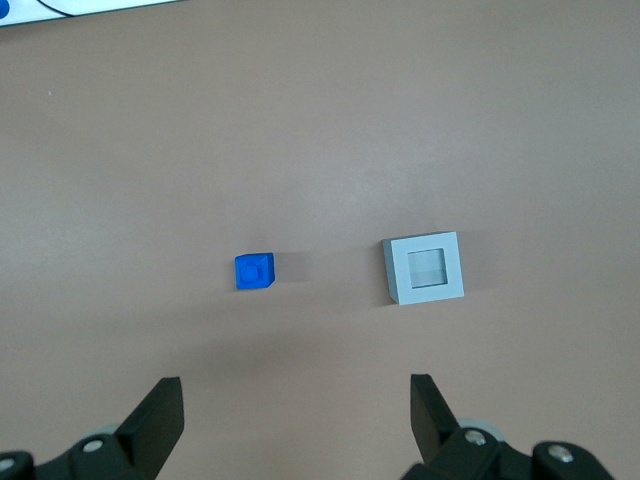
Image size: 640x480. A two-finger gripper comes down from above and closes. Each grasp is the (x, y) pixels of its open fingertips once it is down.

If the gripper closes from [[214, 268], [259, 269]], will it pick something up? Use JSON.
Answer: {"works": false, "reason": "finger_hits_object"}

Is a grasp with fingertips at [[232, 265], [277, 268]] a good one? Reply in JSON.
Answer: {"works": true}

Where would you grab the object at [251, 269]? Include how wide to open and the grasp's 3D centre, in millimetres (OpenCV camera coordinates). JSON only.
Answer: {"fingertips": [[232, 271], [277, 269]], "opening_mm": 65, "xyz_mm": [-100, 43, 560]}

